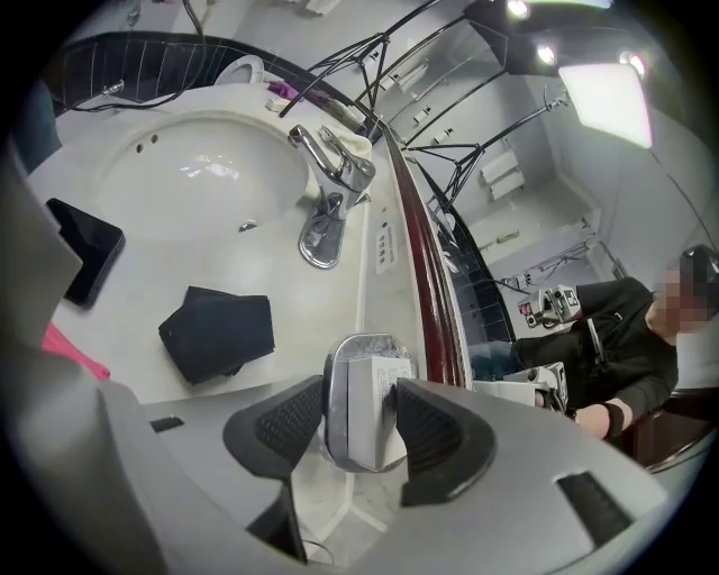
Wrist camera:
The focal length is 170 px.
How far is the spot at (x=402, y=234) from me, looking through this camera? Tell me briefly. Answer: The spot at (x=402, y=234) sits 9.7 inches from the camera.
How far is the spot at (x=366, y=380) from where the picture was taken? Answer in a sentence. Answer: From the look of it, the spot at (x=366, y=380) is 3.8 inches from the camera.
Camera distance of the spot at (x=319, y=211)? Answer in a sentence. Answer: Along the camera's viewing axis, the spot at (x=319, y=211) is 10.9 inches out.
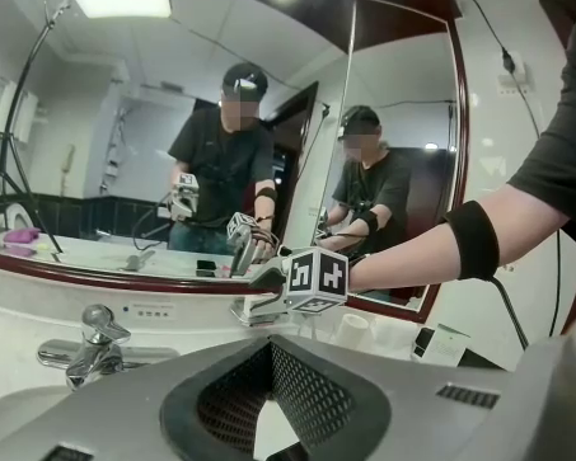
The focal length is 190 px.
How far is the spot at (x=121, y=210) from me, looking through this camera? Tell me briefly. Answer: The spot at (x=121, y=210) sits 68.1 inches from the camera.
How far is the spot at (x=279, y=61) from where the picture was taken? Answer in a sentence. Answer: From the look of it, the spot at (x=279, y=61) is 43.3 inches from the camera.
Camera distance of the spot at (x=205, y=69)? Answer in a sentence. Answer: Along the camera's viewing axis, the spot at (x=205, y=69) is 49.2 inches out.
